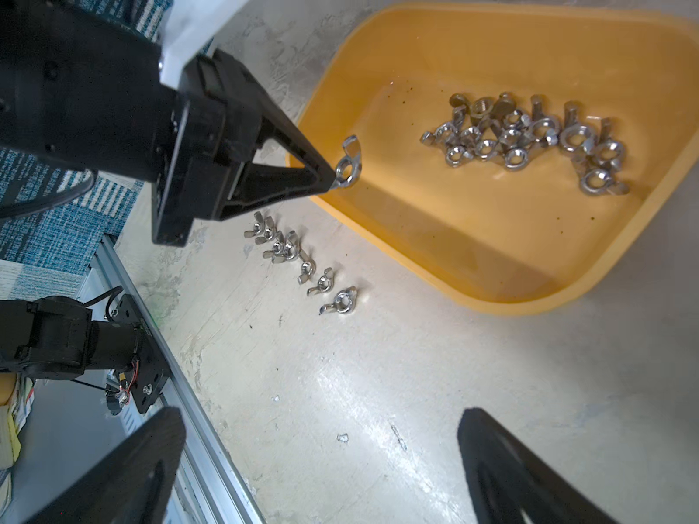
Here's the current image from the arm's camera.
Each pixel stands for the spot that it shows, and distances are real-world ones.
Measured point to point, the spot at (x=274, y=215) and the spot at (x=626, y=351) are 0.320 m apart.
The spot at (x=626, y=351) has a depth from the camera of 0.189 m.
From the viewpoint of this photo, the spot at (x=274, y=215) is 0.357 m away.
From the spot at (x=426, y=64) to the spot at (x=560, y=366) it is 0.254 m.
The spot at (x=560, y=366) appears at a camera distance of 0.201 m.
The depth of the spot at (x=515, y=471) is 0.075 m.
The depth of the spot at (x=326, y=322) is 0.289 m.
